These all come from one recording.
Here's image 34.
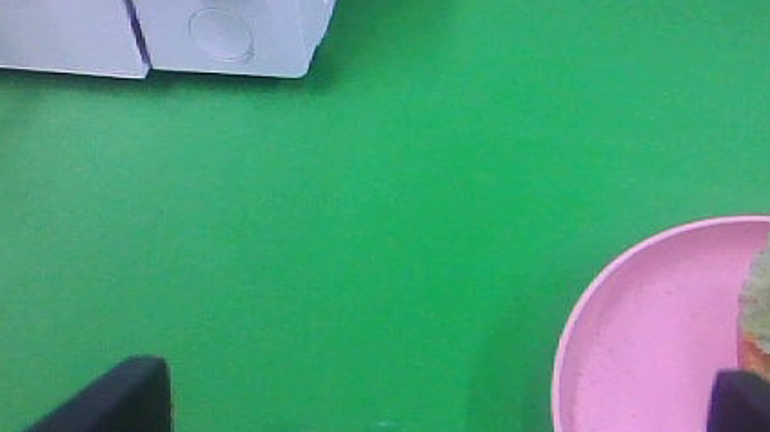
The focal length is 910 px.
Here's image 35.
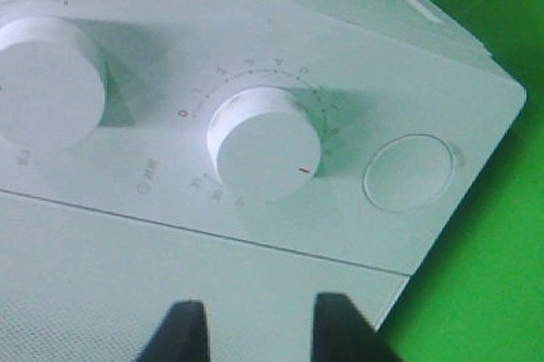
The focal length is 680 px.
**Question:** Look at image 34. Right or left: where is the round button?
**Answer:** Left.

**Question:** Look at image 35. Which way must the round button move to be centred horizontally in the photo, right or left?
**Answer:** Left.

